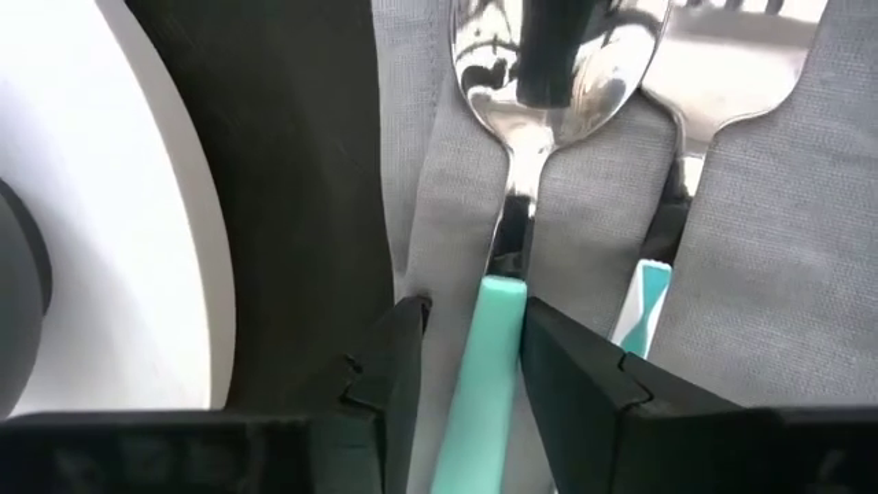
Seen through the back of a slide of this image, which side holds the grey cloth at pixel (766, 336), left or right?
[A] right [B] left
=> [B]
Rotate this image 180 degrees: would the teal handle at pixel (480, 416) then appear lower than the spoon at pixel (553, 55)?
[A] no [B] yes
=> [A]
